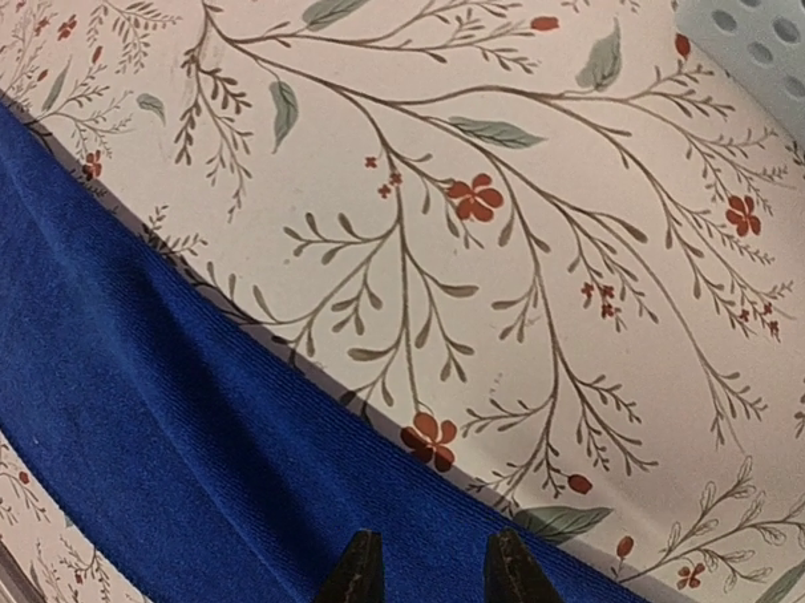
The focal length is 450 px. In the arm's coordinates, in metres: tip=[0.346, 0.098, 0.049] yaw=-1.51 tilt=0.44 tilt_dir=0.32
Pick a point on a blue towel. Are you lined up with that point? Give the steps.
Blue towel: at (210, 470)
Spot straight below the gripper: (447, 484)
Gap right in the picture: about -0.083 m
Gap up in the picture: about -0.001 m
Picture right, in the arm's axes = (cos(yaw), sin(yaw)) = (cos(-1.51), sin(-1.51)) = (0.061, -0.998)
Picture up, in the arm's axes = (-sin(yaw), cos(yaw)) = (0.998, 0.061)
Move = gap right * picture right + gap up * picture up = -0.083 * (0.061, -0.998) + (-0.001) * (0.998, 0.061) = (-0.006, 0.083) m
Goal = tip + move = (0.346, 0.098) + (-0.006, 0.083) = (0.340, 0.181) m
Distance to move = sqrt((-0.006)^2 + 0.083^2) = 0.083 m
Lined up (within 0.02 m)? 0.083 >= 0.02, so no
